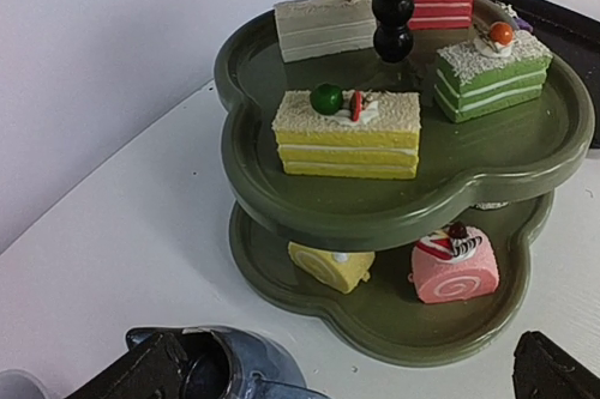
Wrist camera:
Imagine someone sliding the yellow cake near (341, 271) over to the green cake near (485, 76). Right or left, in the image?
right

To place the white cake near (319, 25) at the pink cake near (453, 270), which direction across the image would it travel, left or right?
right

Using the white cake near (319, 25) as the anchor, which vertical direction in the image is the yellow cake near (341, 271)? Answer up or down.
down

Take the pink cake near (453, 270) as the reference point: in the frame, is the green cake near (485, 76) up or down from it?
up

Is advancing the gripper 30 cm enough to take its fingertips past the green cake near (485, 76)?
yes

